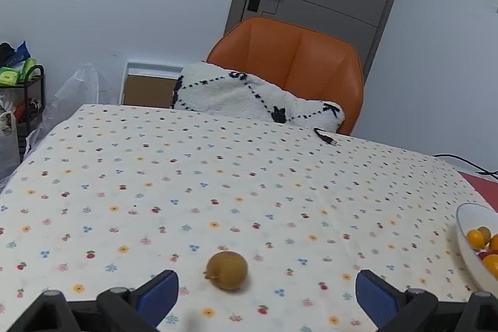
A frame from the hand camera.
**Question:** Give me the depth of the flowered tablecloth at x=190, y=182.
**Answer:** 295 millimeters

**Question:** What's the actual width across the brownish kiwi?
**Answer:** 29 millimeters

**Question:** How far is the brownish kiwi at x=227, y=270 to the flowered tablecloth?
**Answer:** 130 millimeters

